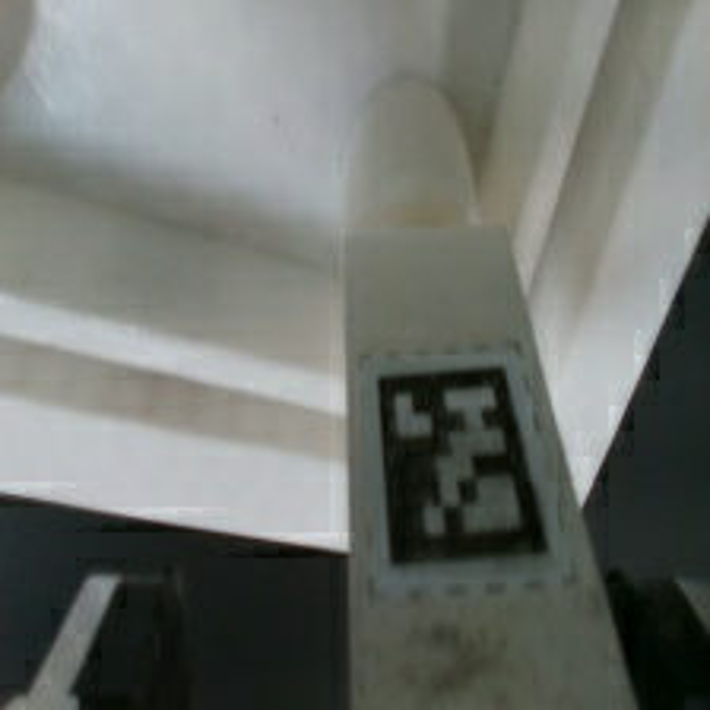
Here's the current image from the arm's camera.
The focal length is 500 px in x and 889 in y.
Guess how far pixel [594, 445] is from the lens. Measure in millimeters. Roughly 130 millimeters.
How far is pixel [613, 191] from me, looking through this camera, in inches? About 4.0 inches.
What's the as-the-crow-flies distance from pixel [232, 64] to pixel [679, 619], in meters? Close to 0.106 meters.
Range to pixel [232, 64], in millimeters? 117 millimeters.
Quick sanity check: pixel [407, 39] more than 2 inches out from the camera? Yep.
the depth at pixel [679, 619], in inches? Pixel [679, 619] sits about 2.9 inches away.
